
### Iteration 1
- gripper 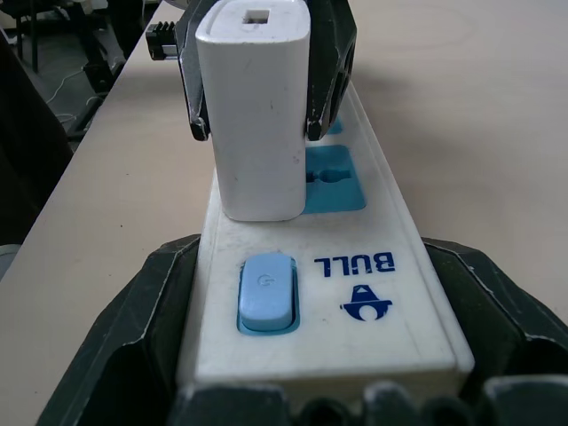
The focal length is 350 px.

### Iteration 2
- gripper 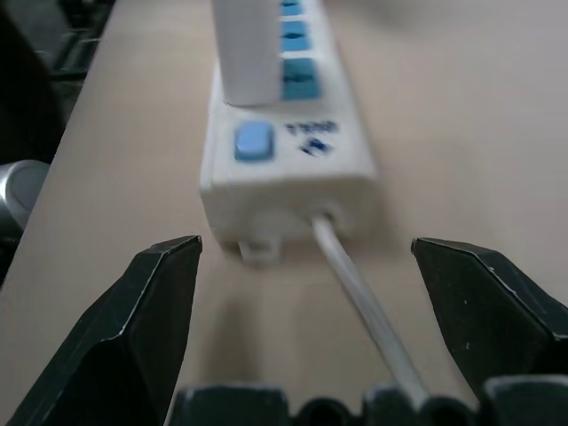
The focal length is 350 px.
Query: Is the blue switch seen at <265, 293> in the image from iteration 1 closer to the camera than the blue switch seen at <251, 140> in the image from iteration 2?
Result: Yep
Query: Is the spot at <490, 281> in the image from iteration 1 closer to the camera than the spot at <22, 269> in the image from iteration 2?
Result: Yep
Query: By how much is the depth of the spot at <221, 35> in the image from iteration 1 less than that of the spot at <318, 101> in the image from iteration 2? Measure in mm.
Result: 67 mm
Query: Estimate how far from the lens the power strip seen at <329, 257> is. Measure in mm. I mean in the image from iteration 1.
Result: About 81 mm
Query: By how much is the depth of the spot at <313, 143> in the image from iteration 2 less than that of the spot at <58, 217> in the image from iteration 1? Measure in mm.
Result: 50 mm
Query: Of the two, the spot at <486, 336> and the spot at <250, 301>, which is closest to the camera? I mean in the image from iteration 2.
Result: The spot at <486, 336>
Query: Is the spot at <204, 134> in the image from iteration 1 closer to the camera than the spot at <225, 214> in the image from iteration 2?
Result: Yep
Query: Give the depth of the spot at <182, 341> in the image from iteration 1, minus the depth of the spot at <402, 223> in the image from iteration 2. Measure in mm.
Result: -73 mm
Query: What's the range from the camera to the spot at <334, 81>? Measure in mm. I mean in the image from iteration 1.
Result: About 95 mm
